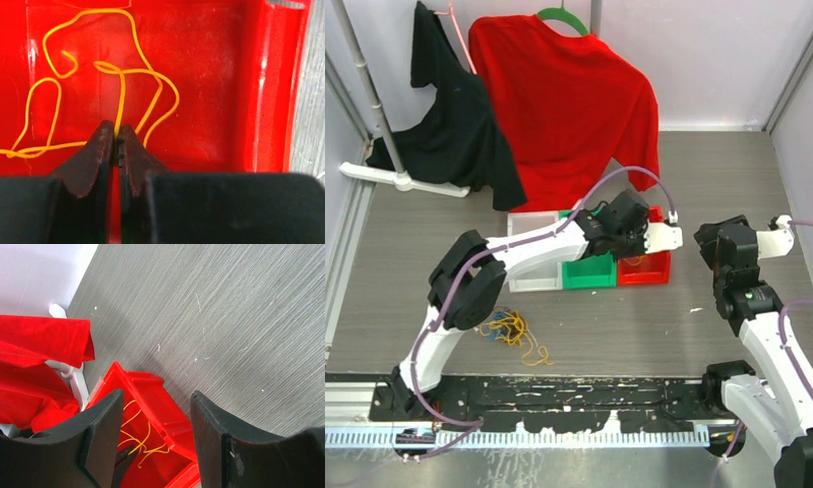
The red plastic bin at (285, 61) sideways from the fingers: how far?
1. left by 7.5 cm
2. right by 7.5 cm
2
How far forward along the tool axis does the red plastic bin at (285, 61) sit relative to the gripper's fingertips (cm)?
1.2 cm.
